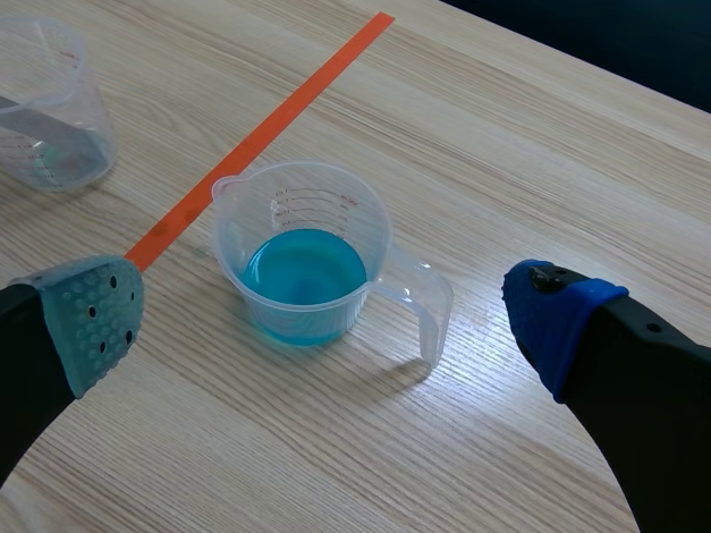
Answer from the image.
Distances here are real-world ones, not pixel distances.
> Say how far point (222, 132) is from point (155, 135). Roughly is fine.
As the crow flies, point (222, 132) to point (155, 135) is 55 mm.
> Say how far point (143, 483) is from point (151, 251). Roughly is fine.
As the crow flies, point (143, 483) to point (151, 251) is 152 mm.
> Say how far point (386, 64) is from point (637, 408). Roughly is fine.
As the crow flies, point (386, 64) to point (637, 408) is 431 mm.
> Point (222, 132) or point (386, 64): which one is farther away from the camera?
As for point (222, 132) and point (386, 64), the farther away is point (386, 64).
